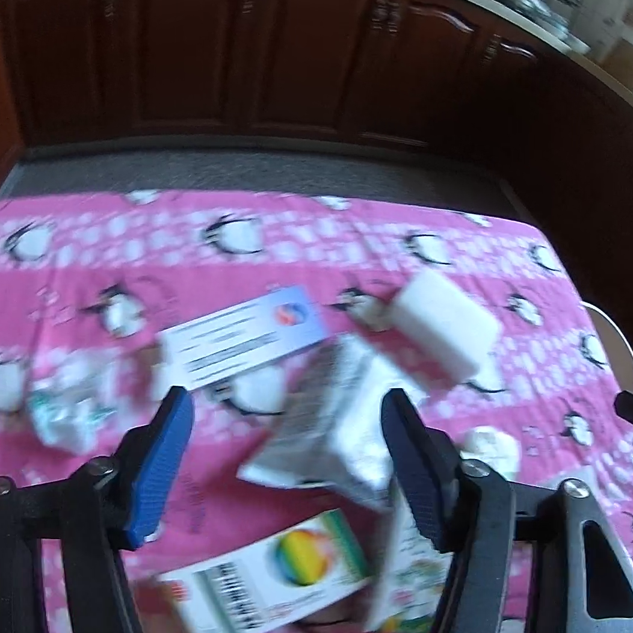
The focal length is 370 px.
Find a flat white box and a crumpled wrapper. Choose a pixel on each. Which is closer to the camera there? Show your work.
Flat white box: at (243, 340), depth ≈ 24.2 cm
Crumpled wrapper: at (69, 406), depth ≈ 18.3 cm
Compare the depths: 18.3 < 24.2
Closer to the camera: crumpled wrapper
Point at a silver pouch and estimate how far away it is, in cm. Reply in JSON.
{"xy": [333, 419], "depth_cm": 20.2}
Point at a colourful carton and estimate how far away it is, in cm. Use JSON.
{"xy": [266, 582], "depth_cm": 15.3}
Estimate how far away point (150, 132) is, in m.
1.103
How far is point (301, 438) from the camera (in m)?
0.198
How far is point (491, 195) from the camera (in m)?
1.419
